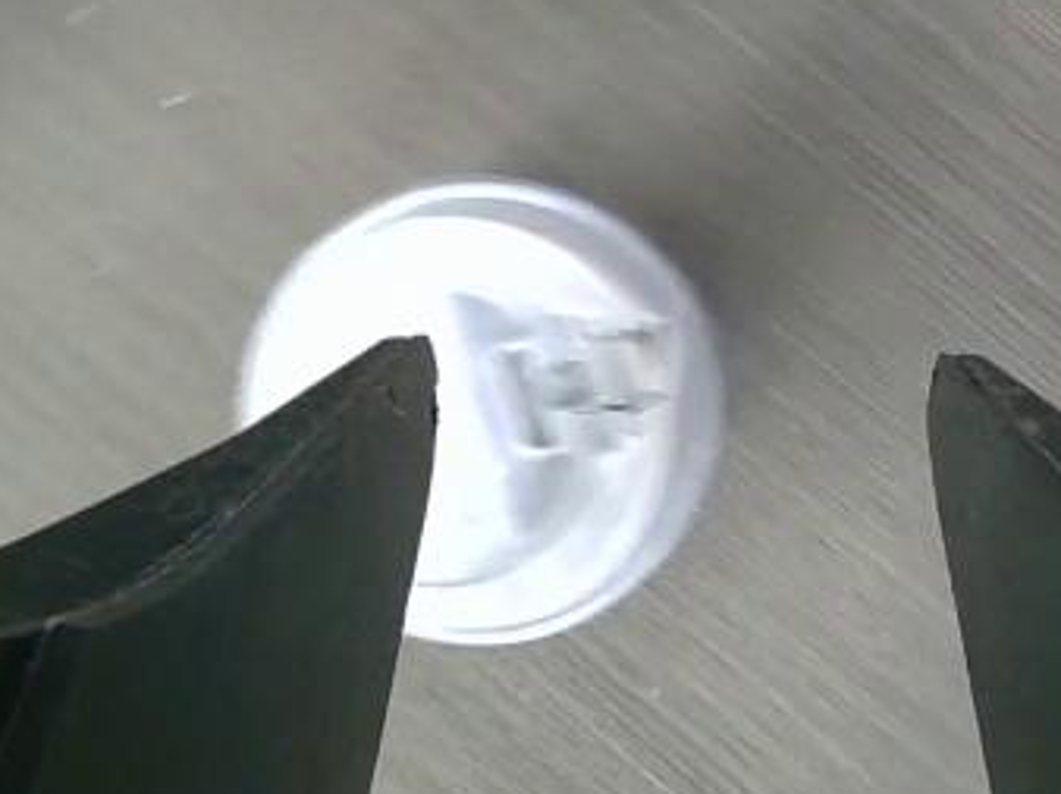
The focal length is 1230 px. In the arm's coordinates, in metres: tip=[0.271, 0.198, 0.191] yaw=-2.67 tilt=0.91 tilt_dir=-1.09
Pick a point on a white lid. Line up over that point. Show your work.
White lid: at (579, 378)
Where the gripper would land: (689, 344)
Offset right in the picture ≈ -0.020 m
Offset up in the picture ≈ -0.007 m
Picture right, in the arm's axes = (cos(yaw), sin(yaw)) = (cos(-2.67), sin(-2.67)) = (-0.891, -0.454)
Picture up, in the arm's axes = (-sin(yaw), cos(yaw)) = (0.454, -0.891)
Move = offset right · picture right + offset up · picture up = -0.020 · (-0.891, -0.454) + (-0.007) · (0.454, -0.891) = (0.015, 0.015) m
New position = tip + move = (0.271, 0.198) + (0.015, 0.015) = (0.286, 0.213) m
Distance to move = √(0.015² + 0.015²) = 0.021 m
Lined up to begin with (within 0.02 m)? 0.021 ≥ 0.02, so no
